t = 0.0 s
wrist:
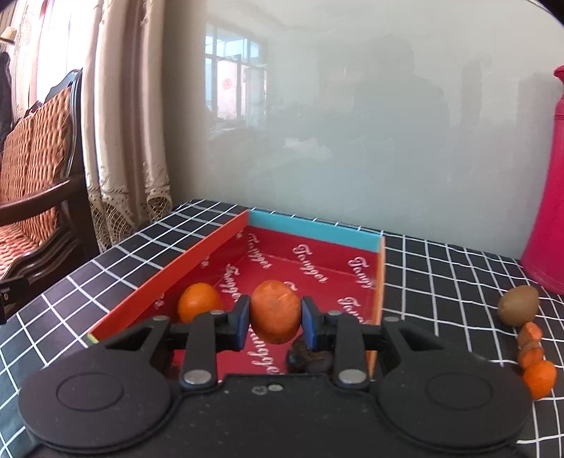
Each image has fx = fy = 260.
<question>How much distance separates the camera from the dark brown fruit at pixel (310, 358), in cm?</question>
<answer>16.9 centimeters.</answer>
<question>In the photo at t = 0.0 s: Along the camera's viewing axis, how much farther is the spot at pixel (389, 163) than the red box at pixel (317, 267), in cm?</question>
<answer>9.4 centimeters.</answer>
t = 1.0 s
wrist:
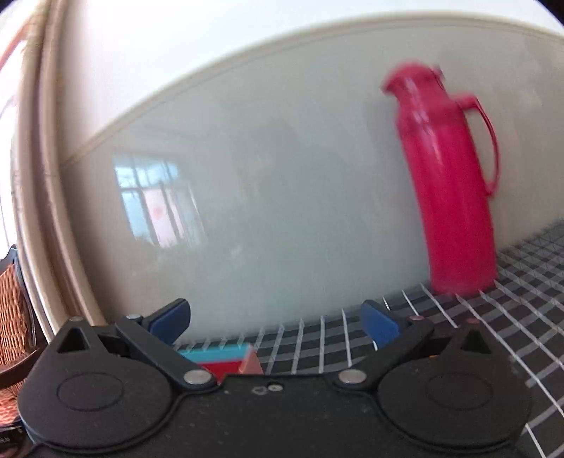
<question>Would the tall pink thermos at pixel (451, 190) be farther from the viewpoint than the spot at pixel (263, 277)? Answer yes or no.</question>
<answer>No.</answer>
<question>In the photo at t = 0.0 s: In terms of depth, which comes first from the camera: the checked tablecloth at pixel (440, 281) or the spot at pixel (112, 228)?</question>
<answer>The checked tablecloth at pixel (440, 281).</answer>
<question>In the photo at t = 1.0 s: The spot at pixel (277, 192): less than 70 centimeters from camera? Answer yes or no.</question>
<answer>Yes.</answer>
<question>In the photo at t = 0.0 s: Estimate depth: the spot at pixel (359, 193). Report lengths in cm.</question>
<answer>45.4 centimeters.</answer>
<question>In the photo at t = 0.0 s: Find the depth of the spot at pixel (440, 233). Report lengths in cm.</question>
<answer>41.3 centimeters.</answer>
